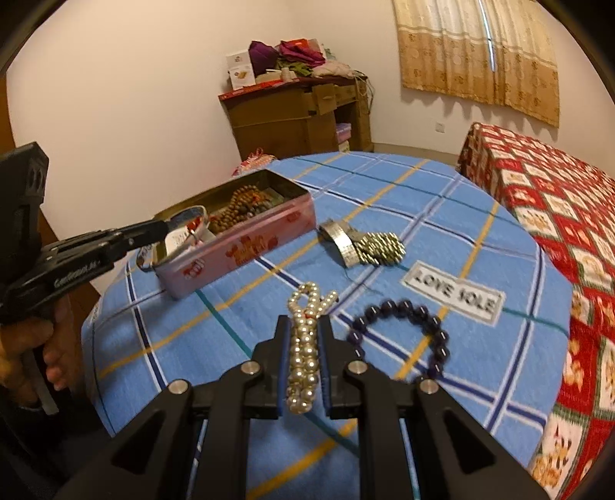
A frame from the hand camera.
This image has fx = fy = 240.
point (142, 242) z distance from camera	16cm
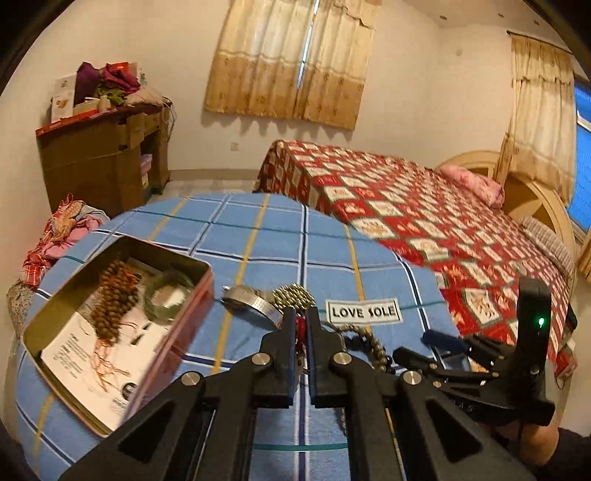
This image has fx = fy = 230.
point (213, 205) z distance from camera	40cm
